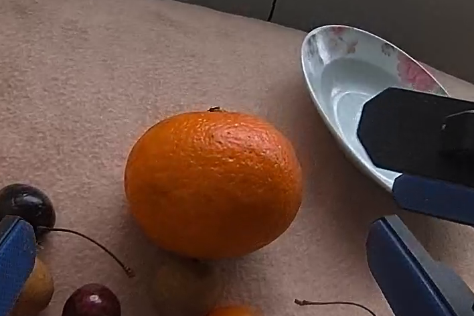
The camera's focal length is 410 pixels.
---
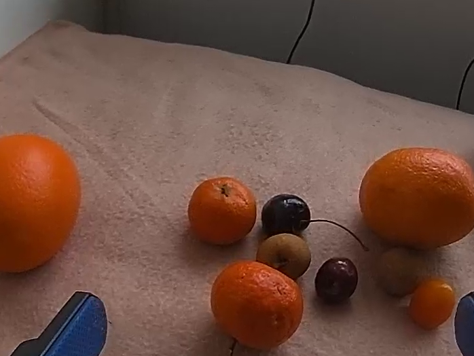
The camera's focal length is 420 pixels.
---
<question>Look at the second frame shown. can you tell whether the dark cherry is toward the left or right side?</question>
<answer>right</answer>
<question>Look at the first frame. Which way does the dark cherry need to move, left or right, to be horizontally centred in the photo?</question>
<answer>right</answer>
